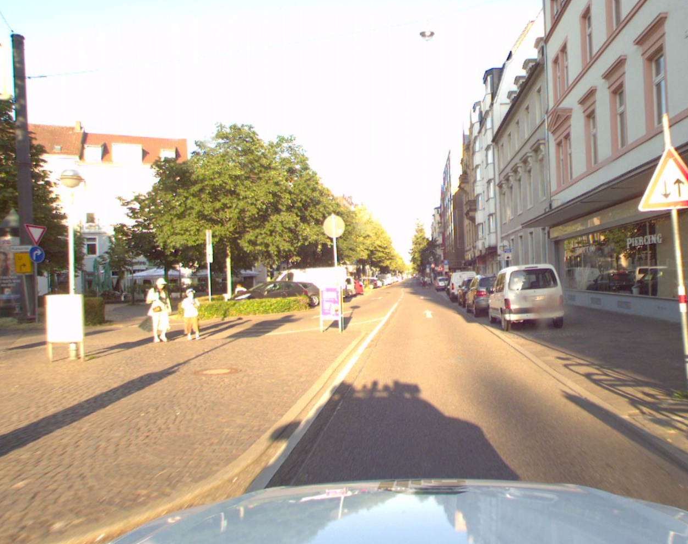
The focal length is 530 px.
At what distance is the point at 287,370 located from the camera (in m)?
9.08

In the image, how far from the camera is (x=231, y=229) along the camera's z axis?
26997mm

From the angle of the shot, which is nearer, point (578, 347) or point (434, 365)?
point (434, 365)

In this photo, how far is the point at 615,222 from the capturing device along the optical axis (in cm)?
1646

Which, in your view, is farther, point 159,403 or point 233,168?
point 233,168

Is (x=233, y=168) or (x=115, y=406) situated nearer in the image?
(x=115, y=406)

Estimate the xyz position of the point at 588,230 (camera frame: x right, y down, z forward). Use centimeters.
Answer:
(920, -152, 1909)

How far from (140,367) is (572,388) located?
7304 mm

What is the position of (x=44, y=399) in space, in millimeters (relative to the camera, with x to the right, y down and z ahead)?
(-3908, 1674, 7668)

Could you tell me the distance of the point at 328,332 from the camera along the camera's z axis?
15.1 m

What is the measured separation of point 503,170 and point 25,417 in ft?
118

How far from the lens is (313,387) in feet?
25.1

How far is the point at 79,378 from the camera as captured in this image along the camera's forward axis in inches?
358

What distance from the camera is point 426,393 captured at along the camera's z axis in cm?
713

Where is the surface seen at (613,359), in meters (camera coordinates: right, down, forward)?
(4.66, 1.50, 8.68)

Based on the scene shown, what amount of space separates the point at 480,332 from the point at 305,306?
498 inches

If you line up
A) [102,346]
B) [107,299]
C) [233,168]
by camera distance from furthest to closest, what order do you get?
[107,299], [233,168], [102,346]

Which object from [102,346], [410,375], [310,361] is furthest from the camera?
[102,346]

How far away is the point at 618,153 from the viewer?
1638 centimetres

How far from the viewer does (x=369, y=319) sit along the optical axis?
20390 mm

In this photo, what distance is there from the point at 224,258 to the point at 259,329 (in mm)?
19168

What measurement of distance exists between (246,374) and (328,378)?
144 cm

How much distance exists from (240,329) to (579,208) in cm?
1214
